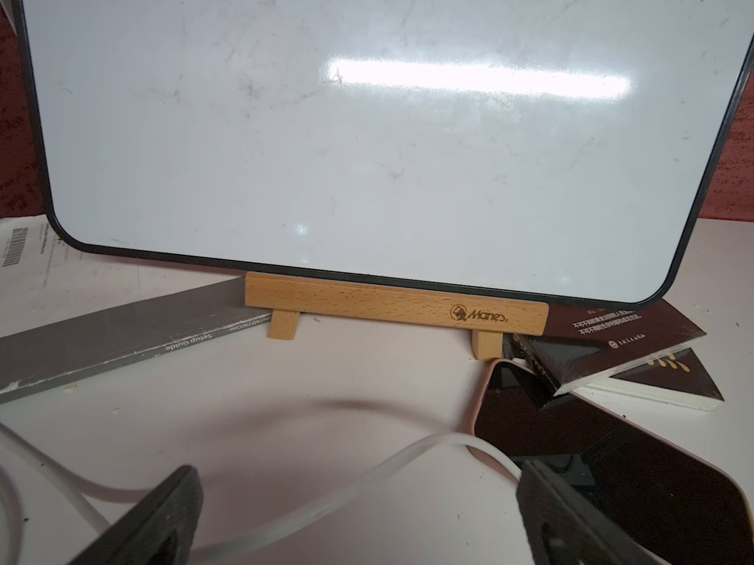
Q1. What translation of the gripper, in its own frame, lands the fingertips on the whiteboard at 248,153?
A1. left 6.8 centimeters, up 6.7 centimeters, forward 15.4 centimeters

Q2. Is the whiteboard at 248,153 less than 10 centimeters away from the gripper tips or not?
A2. nope

